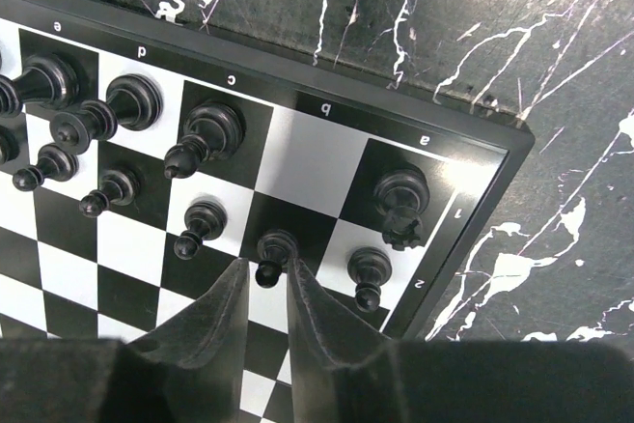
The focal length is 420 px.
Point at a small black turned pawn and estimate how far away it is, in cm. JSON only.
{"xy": [204, 218], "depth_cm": 15.4}
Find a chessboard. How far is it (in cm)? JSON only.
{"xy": [13, 267], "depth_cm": 20.9}
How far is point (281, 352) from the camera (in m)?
0.189
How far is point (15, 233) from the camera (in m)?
0.196
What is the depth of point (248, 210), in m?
0.156
